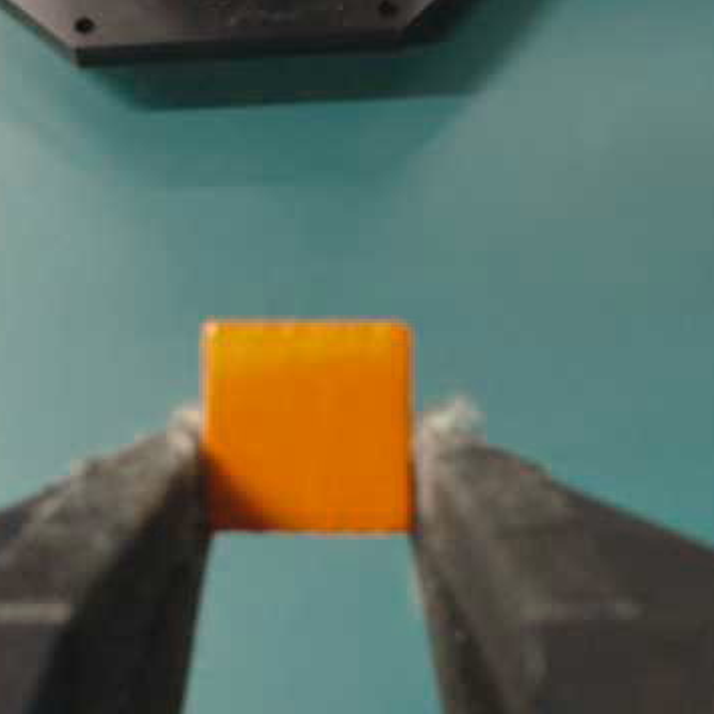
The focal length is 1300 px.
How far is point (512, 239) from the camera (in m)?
0.310
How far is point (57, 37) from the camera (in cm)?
30.1
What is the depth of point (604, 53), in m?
0.331
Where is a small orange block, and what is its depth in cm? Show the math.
Pixel: (307, 400)
Edge pixels: (307, 321), (307, 530)
Apparent size = 530 - 321 = 209 px
Physical size ≈ 2.3 cm
Distance from the camera = focal length · physical size / apparent size = 1300 · 2.3 / 209 = 14.3 cm
